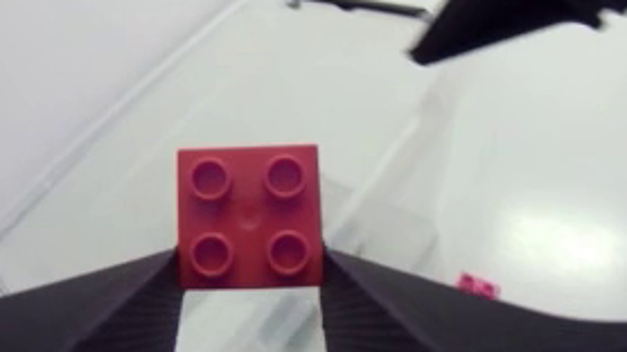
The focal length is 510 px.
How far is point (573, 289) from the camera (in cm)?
30.3
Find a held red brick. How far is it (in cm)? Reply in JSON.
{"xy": [251, 217], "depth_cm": 10.3}
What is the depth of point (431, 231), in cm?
38.2
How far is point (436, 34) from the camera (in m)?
0.192
